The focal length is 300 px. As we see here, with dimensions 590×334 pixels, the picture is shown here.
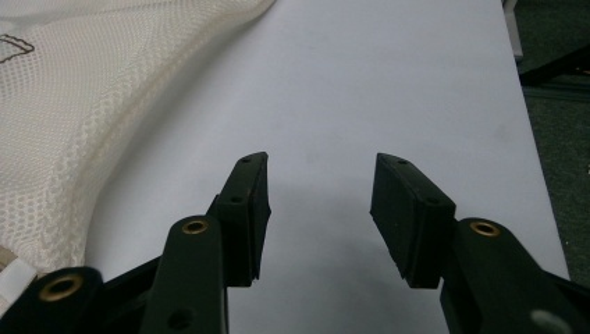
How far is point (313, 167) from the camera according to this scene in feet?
0.494

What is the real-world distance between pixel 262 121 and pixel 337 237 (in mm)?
81

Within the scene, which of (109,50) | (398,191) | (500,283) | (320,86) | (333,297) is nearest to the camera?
(500,283)

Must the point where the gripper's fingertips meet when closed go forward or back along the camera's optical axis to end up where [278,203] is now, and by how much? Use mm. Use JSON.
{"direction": "forward", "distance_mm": 28}

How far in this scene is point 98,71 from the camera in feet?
0.733

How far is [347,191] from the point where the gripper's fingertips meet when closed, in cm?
3.2

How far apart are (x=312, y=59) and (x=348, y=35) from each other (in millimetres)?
36

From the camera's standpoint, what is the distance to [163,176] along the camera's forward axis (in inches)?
6.24

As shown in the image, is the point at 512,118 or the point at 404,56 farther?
the point at 404,56

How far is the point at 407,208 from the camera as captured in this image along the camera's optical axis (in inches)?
3.08

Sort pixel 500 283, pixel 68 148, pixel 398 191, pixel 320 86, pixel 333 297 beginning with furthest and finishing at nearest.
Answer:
pixel 320 86 → pixel 68 148 → pixel 333 297 → pixel 398 191 → pixel 500 283

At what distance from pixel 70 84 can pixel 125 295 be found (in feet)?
0.724

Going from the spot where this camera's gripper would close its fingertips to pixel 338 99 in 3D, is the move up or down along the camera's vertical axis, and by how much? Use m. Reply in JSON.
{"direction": "up", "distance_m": 0.046}

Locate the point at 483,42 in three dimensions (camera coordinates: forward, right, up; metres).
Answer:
(0.195, 0.123, 0.081)

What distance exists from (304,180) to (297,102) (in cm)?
5.6

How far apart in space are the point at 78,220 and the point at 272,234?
0.085m

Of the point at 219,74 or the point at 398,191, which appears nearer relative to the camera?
the point at 398,191

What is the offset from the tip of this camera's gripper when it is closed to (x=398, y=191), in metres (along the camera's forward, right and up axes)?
(-0.028, 0.020, 0.000)

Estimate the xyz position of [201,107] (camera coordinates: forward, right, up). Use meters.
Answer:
(0.187, -0.058, 0.036)

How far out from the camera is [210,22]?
196mm

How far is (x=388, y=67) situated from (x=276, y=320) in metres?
0.157

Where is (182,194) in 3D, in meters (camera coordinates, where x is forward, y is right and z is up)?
(0.150, -0.055, -0.014)

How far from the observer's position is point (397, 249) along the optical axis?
0.085 metres

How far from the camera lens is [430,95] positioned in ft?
0.561

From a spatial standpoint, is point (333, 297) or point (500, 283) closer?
point (500, 283)

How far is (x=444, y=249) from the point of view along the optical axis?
74 millimetres

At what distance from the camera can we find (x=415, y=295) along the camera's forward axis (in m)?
0.110
